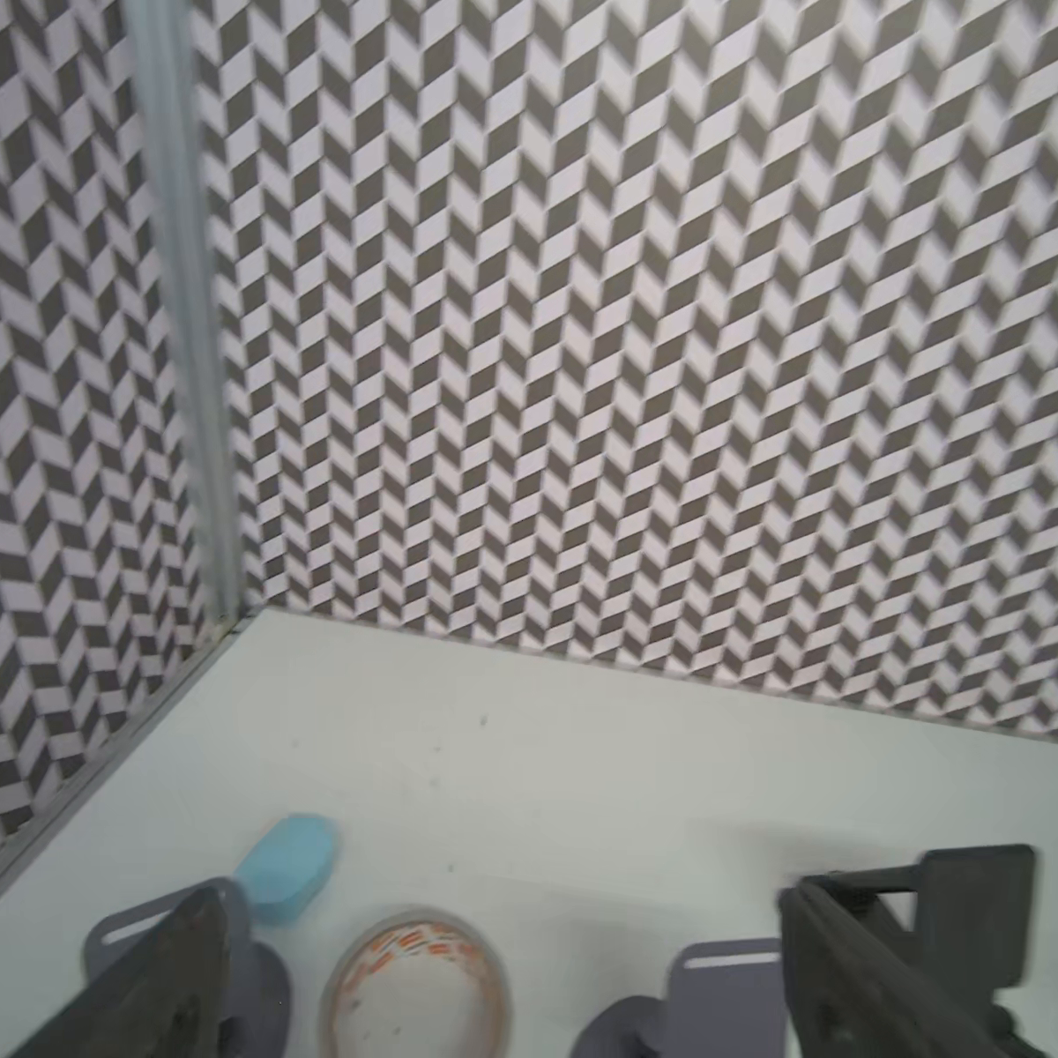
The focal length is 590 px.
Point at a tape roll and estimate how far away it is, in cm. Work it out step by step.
Location: (414, 990)
Opposite edges: (329, 984), (506, 984)
Size in the image = 506 − 329 = 177 px
Real size ≈ 9.0 cm
Depth = focal length × real size ÷ size in the image = 590 × 9.0 ÷ 177 = 30.0 cm
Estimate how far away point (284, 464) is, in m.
0.571
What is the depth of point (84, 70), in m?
0.360
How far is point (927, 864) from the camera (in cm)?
28.1
